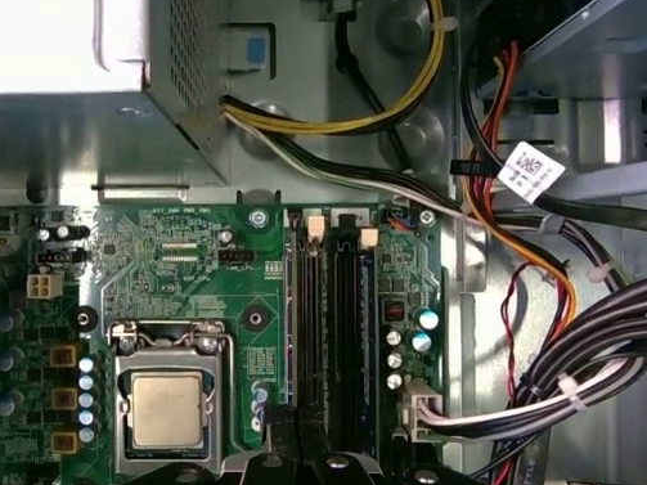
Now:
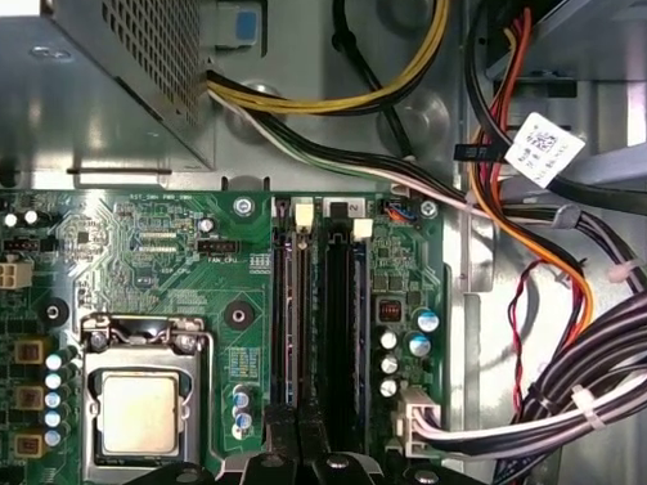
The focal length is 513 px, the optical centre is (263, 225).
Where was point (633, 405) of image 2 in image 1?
[611, 389]
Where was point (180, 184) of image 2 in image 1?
[198, 198]
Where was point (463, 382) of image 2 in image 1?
[461, 374]
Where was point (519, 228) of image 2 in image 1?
[508, 234]
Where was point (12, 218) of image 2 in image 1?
[44, 232]
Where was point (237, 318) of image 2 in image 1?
[254, 320]
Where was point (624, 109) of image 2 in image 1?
[601, 124]
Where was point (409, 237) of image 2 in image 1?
[410, 243]
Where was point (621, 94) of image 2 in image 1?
[598, 110]
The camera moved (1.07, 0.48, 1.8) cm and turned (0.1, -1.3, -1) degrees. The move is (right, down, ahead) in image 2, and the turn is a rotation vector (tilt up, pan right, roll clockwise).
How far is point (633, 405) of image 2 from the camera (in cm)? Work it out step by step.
Same point in image 1: (611, 389)
Lens distortion: small
With the camera's turn undone = (611, 389) rotated by (-0.1, 1.3, 1) degrees = (625, 399)
Disparity in x = 625 - 633 = -8 px, too small to triangulate
Estimated depth: about 12.8 cm
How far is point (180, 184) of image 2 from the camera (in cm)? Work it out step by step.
Same point in image 1: (198, 198)
Lens distortion: small
With the camera's turn undone = (198, 198) rotated by (-0.1, 1.3, 1) degrees = (210, 198)
Disparity in x = 210 - 180 = 30 px
Pixels from centre = 210 - 263 = -53 px
Depth = (focal length * move right - pixels from centre * move ahead) / disparity = (513 * 1.07 - (-53) * 1.8) / 30 = (548.91 - (-95.4)) / 30 = 644.31 / 30 = 21.5 cm
